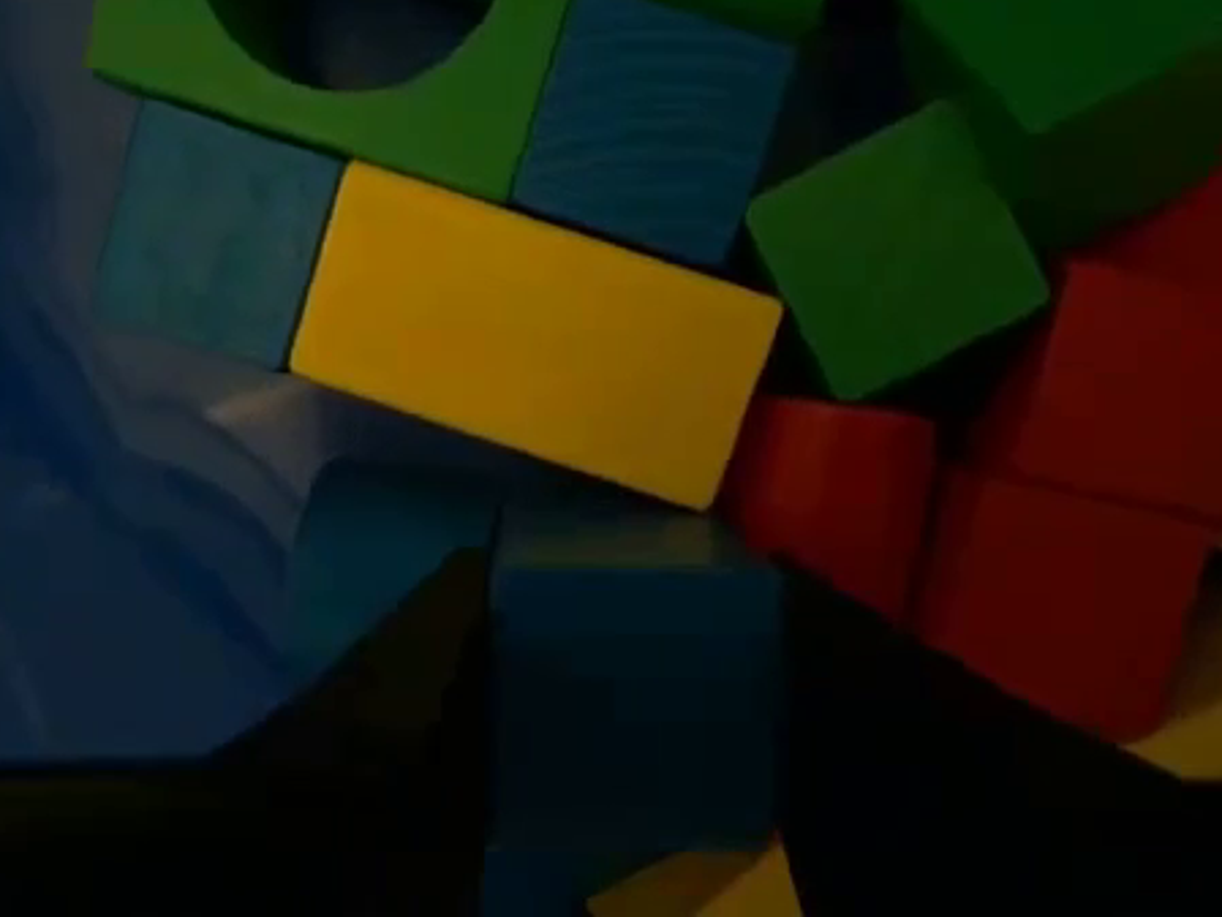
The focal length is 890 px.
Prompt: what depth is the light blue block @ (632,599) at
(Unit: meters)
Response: approximately 0.085 m

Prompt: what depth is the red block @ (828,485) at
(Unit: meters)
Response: approximately 0.110 m

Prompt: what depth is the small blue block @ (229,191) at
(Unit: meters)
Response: approximately 0.113 m

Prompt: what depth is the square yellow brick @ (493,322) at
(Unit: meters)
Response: approximately 0.113 m

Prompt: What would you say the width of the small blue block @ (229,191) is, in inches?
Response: approximately 1.1 in

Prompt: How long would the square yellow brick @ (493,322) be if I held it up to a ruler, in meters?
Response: approximately 0.057 m

